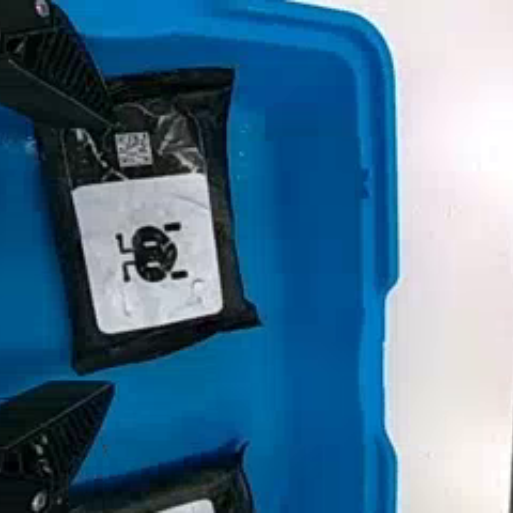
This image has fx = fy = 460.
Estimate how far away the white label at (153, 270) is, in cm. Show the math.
Actual size ~ 6.5 cm
Edges: (138, 181), (162, 322)
Apparent size = sqrt((162 - 138)**2 + (322 - 181)**2) = 143 px
Depth = focal length * actual size / apparent size = 460 * 6.5 / 143 = 20.9 cm
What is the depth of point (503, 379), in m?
0.38
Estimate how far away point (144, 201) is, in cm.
20.5
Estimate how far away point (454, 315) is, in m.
0.34
